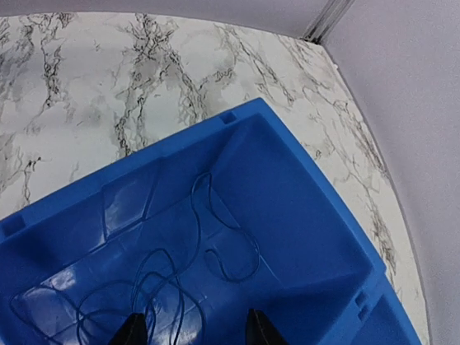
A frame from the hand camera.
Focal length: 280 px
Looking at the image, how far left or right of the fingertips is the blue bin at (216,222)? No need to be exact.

Close to 20 mm right.

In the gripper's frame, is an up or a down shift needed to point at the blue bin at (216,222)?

Shift down.

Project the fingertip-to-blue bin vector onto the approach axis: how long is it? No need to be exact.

155 mm more.

